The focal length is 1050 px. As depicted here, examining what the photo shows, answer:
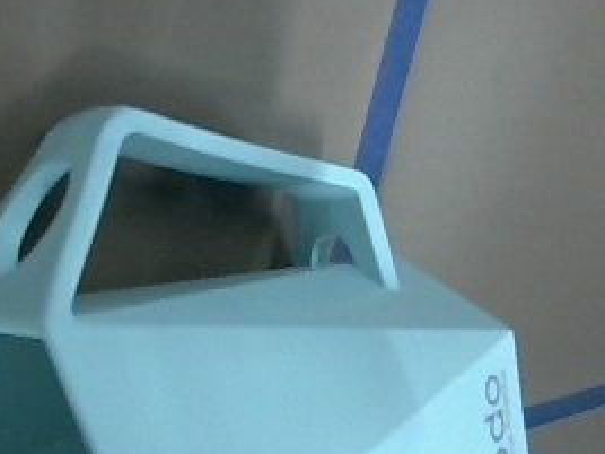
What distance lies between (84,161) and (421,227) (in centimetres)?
12.1

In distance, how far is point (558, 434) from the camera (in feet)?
1.210

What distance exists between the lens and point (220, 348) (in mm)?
167

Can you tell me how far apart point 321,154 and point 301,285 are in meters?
0.045

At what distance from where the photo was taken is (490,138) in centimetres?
27.4

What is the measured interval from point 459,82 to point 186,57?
0.084m

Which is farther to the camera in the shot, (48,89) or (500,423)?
(500,423)

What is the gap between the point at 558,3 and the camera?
0.882ft

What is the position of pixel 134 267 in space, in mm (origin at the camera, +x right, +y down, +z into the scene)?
(-34, 8, 209)

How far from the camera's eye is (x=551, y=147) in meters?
0.294

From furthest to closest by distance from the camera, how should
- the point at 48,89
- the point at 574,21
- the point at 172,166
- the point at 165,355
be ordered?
the point at 574,21 > the point at 172,166 > the point at 48,89 > the point at 165,355

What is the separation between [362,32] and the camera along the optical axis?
0.744ft

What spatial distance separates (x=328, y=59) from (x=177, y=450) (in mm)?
101

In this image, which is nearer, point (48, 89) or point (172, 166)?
point (48, 89)

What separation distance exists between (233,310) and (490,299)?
0.474ft

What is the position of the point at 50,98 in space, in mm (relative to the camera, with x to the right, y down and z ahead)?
(-44, -23, 181)

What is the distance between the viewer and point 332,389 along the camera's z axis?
177 mm

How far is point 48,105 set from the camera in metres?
0.181

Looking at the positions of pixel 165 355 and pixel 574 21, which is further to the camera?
pixel 574 21

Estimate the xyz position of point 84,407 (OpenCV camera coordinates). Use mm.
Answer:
(-31, 25, 146)

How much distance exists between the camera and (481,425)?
0.204 metres

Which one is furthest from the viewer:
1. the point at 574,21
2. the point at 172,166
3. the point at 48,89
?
the point at 574,21
